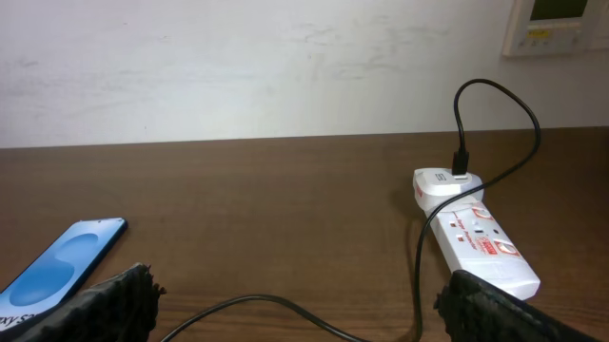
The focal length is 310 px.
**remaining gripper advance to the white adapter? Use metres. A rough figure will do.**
0.16 metres.

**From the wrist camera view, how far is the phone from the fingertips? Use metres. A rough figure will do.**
0.35 metres.

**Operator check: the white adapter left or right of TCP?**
Right.

